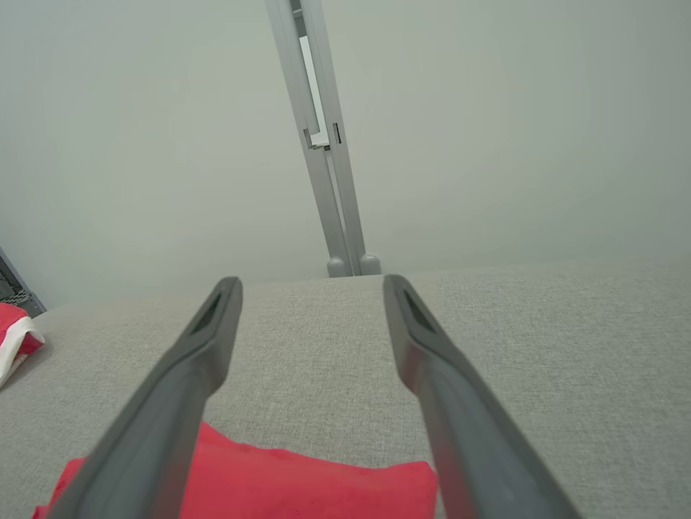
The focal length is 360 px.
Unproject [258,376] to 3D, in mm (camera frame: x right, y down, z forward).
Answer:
(-74, 100, 298)

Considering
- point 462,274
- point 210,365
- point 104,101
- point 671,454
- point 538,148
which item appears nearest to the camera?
point 210,365

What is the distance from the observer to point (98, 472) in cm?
5.0

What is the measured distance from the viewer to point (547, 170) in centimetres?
60.3

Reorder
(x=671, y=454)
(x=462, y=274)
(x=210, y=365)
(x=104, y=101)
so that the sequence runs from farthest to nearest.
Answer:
(x=104, y=101) → (x=462, y=274) → (x=671, y=454) → (x=210, y=365)

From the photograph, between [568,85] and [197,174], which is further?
[197,174]

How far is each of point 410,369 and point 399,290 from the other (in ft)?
0.07

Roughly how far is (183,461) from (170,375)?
16 millimetres

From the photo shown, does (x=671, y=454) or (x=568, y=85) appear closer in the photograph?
(x=671, y=454)

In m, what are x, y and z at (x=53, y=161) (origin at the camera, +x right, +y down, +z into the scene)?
(-0.669, -0.227, 0.732)

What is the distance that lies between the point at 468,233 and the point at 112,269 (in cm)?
85.7

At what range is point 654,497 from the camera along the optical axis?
0.19 metres

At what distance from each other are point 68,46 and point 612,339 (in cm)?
91.3

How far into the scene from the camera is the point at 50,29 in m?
0.59

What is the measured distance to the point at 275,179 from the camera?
0.68 meters

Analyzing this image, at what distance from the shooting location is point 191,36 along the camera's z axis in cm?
57.0

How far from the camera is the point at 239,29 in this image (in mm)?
557

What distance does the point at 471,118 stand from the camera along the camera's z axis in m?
0.58

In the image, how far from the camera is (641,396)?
235 millimetres

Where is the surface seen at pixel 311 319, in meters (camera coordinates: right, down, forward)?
(-0.034, 0.061, 0.359)

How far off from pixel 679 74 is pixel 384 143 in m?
0.40

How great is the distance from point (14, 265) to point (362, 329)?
1.16 m

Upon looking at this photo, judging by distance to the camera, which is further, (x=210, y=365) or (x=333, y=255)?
(x=333, y=255)
